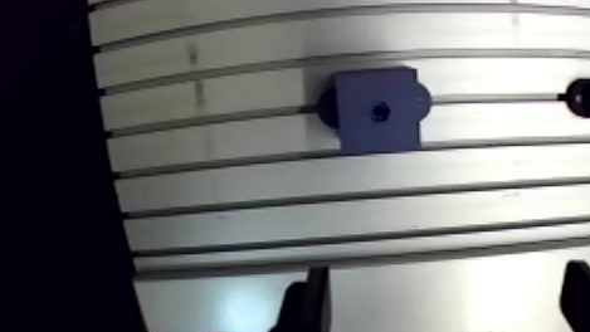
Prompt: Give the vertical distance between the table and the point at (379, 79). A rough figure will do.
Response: approximately 7 cm

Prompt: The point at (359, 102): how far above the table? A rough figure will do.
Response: approximately 7 cm

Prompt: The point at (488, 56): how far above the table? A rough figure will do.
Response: approximately 0 cm

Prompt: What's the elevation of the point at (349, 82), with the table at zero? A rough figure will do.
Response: approximately 7 cm

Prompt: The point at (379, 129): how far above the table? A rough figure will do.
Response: approximately 7 cm

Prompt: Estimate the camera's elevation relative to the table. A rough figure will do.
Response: approximately 51 cm

